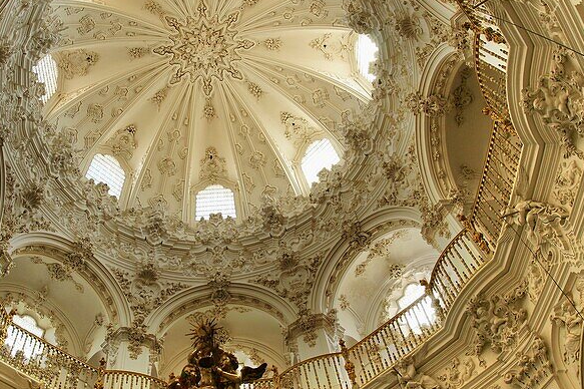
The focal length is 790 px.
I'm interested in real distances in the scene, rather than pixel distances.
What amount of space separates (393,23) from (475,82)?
3040 millimetres

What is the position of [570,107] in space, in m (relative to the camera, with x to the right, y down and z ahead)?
(4.44, -1.38, 13.09)

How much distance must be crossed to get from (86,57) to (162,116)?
326 cm

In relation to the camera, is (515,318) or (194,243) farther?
(194,243)

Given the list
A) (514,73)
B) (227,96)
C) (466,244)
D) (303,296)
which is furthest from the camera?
(227,96)

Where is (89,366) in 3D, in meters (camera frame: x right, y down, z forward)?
(-5.04, 4.28, 19.21)

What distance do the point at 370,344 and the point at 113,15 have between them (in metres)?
13.8

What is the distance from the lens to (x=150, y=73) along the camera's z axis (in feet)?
88.8

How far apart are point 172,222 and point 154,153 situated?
10.3ft

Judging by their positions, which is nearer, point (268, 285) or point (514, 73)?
point (514, 73)

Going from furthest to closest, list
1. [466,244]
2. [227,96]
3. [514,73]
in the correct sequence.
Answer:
[227,96], [466,244], [514,73]

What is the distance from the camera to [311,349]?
68.0 feet

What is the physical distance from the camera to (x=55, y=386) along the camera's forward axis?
1797 centimetres

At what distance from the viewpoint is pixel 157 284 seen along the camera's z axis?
892 inches

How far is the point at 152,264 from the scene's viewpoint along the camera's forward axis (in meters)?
23.0

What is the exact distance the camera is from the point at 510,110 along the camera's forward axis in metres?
14.3

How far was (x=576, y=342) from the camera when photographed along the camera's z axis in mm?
13399

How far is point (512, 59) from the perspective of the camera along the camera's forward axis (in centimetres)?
1377

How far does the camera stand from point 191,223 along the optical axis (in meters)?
24.9

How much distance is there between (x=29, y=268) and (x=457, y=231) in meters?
11.2

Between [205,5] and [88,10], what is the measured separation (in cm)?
404

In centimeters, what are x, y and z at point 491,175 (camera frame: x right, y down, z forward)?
(420, -39, 1715)

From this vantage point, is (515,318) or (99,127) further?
(99,127)
